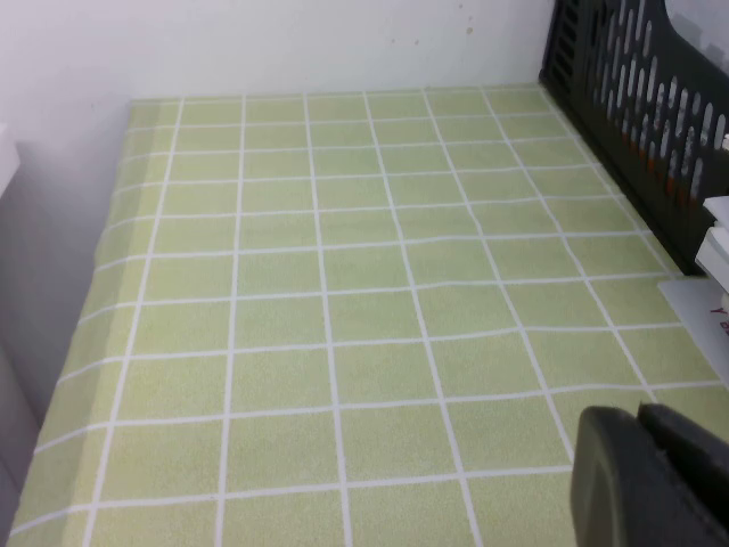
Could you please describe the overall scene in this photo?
A pale green surface marked with a grid of white lines fills most of the view, with a white wall behind it. A black perforated panel stands at the upper right, with some white items partly visible below it at the right edge. A dark gripper part reaches in from the lower right corner, and the gridded surface is mostly empty.
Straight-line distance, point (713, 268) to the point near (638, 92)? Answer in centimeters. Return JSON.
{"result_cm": 16.0}
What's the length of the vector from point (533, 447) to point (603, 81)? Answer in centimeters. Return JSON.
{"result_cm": 29.2}
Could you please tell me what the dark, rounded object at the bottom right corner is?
It appears to be part of the gripper that the camera is mounted on.
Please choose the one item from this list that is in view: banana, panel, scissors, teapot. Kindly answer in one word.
Panel
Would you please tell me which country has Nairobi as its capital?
Nairobi is the capital of Kenya.
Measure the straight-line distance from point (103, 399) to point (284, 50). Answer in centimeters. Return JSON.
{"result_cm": 32.8}
